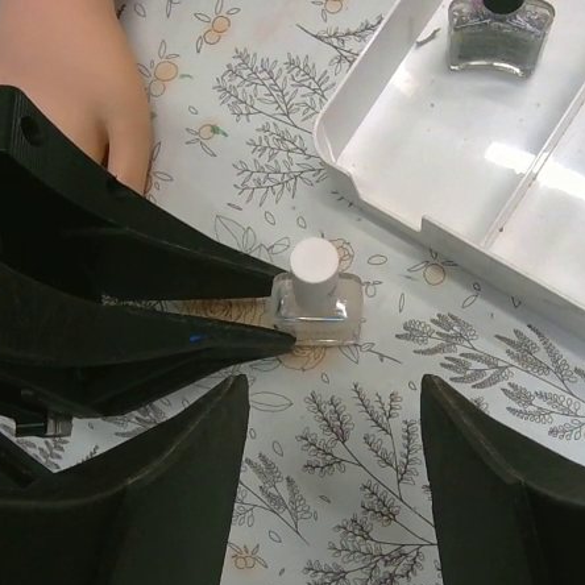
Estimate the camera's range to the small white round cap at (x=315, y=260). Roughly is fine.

16 cm

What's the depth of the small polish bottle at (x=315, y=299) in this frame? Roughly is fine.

17 cm

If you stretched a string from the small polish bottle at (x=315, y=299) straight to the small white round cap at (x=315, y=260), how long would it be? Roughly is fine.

2 cm

